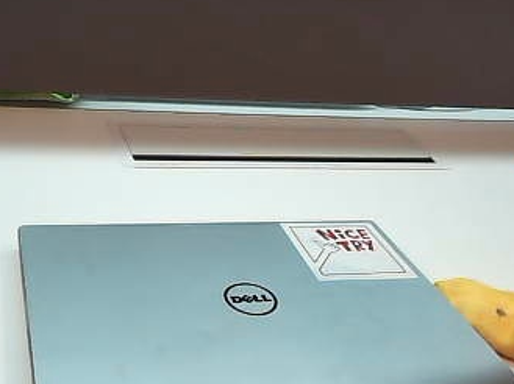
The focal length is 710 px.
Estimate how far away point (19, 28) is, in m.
0.769
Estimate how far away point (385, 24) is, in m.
0.867
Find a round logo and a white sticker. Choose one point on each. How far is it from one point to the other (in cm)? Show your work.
Round logo: at (244, 297), depth ~ 52.5 cm
White sticker: at (342, 250), depth ~ 60.5 cm
Gap across the image ~ 9.5 cm
Depth gap = 60.5 - 52.5 = 8.0 cm
Distance = sqrt(gap across the image**2 + depth gap**2) = sqrt(9.5**2 + 8.0**2) = 12.4 cm
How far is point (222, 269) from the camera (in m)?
0.555
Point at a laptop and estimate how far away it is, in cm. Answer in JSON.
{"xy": [178, 334], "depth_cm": 47.8}
